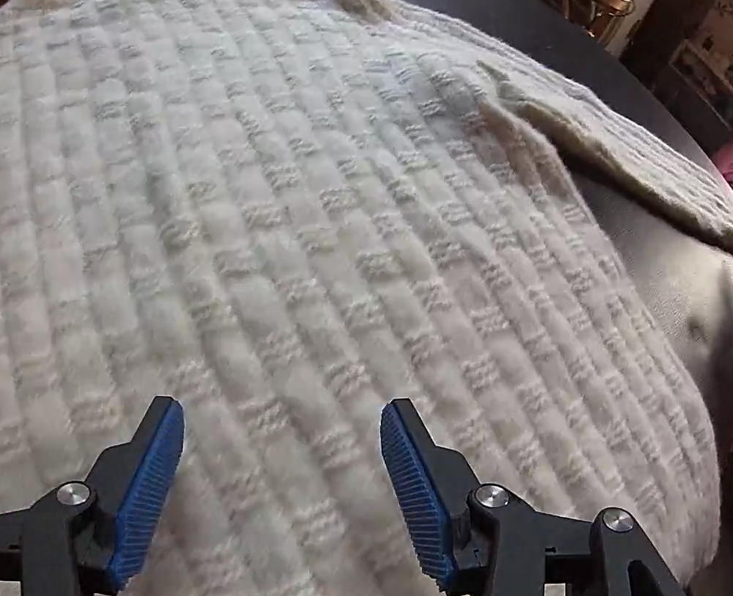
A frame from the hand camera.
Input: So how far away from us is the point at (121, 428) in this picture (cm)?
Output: 12.0 centimeters
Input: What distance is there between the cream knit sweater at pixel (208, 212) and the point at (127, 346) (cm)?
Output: 6.4 centimeters
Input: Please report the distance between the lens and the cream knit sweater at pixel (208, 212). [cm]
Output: 16.9 centimeters
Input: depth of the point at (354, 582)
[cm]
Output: 11.7 centimeters
